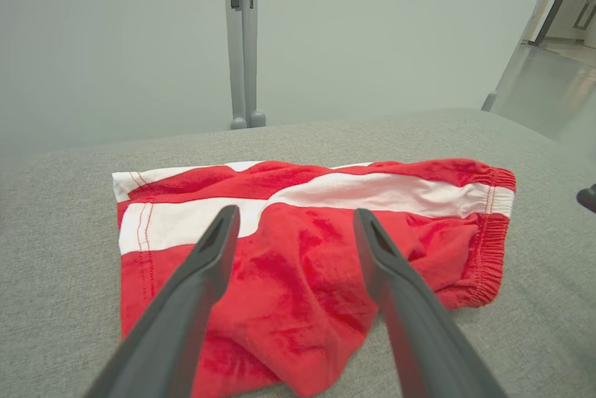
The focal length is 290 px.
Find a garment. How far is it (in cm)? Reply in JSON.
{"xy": [294, 312], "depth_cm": 14.7}
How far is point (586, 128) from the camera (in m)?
1.71
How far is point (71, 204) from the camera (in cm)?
24.4
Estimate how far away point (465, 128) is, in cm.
44.9
